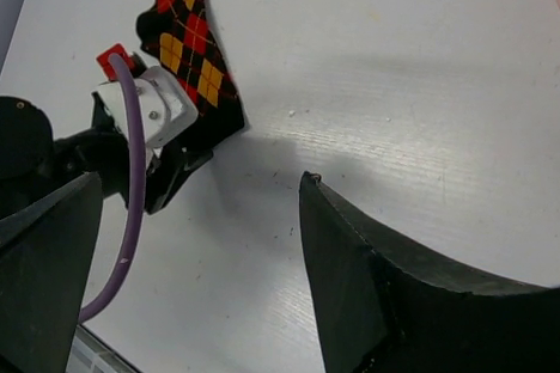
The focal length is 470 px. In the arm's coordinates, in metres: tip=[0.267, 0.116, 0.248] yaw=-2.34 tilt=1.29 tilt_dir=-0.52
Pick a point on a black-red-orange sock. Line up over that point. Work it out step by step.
Black-red-orange sock: pixel (175, 34)
Spot straight below the gripper: (434, 240)
Error right in the picture: about -0.239 m
Error up in the picture: about 0.237 m
Picture right, in the arm's axes = (cos(yaw), sin(yaw)) = (cos(-2.34), sin(-2.34)) = (-0.696, -0.718)
Picture up, in the arm's axes = (-sin(yaw), cos(yaw)) = (0.718, -0.696)
Move = error right * picture right + error up * picture up = -0.239 * (-0.696, -0.718) + 0.237 * (0.718, -0.696) = (0.337, 0.007) m
Goal = tip + move = (0.267, 0.116) + (0.337, 0.007) = (0.604, 0.123) m
Length of the move = sqrt(0.337^2 + 0.007^2) = 0.337 m
Already lined up (within 0.02 m)? 0.337 >= 0.02, so no
